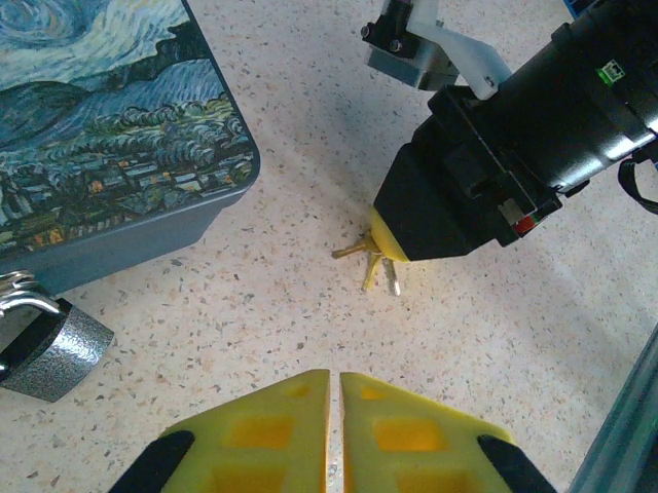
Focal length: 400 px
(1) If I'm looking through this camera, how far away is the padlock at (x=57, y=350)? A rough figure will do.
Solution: Approximately 14 cm.
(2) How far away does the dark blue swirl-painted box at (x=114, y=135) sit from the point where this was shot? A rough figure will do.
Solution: About 12 cm from the camera.
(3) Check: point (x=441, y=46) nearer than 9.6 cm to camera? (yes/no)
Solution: no
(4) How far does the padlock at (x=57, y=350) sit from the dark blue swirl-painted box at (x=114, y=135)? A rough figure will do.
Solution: Looks like 8 cm.
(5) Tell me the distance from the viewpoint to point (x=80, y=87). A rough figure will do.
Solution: Around 12 cm.
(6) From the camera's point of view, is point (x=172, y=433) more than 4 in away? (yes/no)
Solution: no
